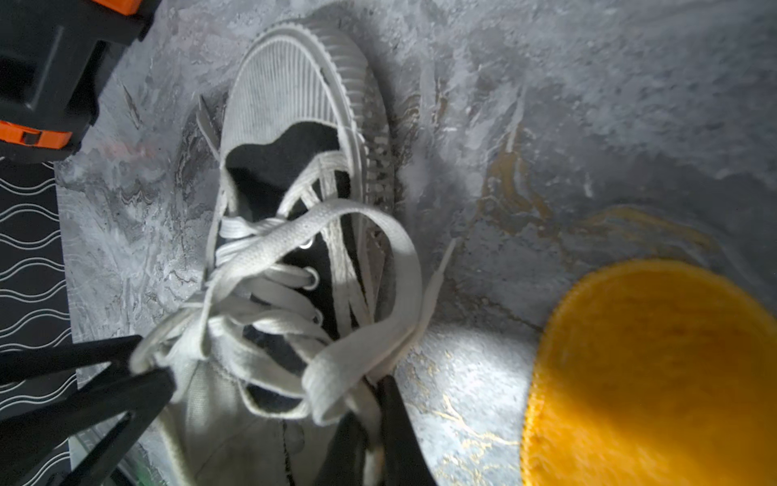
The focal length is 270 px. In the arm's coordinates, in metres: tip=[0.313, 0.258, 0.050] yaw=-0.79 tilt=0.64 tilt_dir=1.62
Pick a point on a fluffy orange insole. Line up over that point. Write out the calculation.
Fluffy orange insole: at (654, 393)
Spot straight below the gripper: (419, 347)
Gap right in the picture ≈ 0.081 m
Gap up in the picture ≈ 0.005 m, after correcting for the viewing angle (in raw pixels, the point is below the landing spot)
Picture right, in the arm's axes = (cos(yaw), sin(yaw)) = (cos(-0.79), sin(-0.79)) = (0.704, -0.710)
Picture up, in the arm's axes = (-sin(yaw), cos(yaw)) = (0.710, 0.704)
Move = gap right × picture right + gap up × picture up = 0.081 × (0.704, -0.710) + 0.005 × (0.710, 0.704) = (0.061, -0.054) m
Target = tip + move = (0.313, 0.258) + (0.061, -0.054) = (0.374, 0.204) m
Length of the move = √(0.061² + (-0.054)²) = 0.081 m
Lined up already (within 0.02 m)? 0.081 ≥ 0.02, so no
